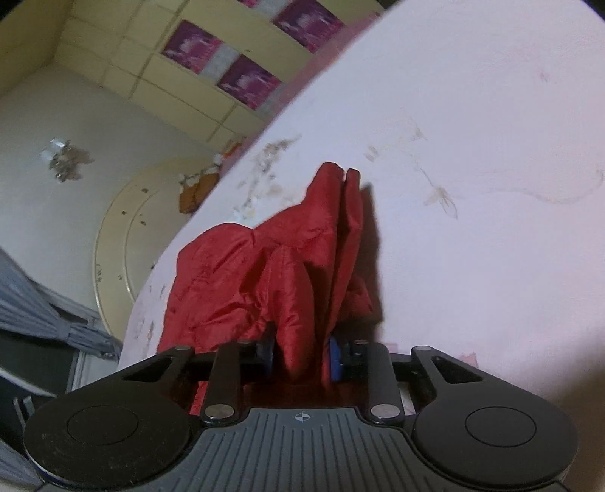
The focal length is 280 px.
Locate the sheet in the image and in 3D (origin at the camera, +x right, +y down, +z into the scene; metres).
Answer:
[491, 189], at (0.129, -0.052, 0.162)

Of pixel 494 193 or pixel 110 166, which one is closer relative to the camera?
pixel 494 193

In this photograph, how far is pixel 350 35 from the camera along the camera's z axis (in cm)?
128.1

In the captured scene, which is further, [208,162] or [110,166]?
[208,162]

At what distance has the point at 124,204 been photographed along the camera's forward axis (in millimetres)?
1673

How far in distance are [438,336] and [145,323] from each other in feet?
2.824

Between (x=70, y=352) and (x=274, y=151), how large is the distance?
5.318 feet

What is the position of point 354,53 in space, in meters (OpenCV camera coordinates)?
(0.089, -0.389, 0.415)

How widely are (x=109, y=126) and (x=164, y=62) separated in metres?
0.760

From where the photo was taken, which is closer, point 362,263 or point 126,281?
point 362,263

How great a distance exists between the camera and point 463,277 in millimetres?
162

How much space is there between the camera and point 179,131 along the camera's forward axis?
7.856 feet

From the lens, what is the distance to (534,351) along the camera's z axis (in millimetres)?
108

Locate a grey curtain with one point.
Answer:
[30, 314]

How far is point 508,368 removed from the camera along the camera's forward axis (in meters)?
0.118

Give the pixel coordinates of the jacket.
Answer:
(242,276)

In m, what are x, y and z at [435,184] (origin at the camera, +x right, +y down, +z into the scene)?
(0.102, -0.063, 0.202)

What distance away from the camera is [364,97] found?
0.326 metres

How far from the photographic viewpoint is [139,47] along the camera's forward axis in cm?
163.2

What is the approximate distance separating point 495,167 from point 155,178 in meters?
2.316
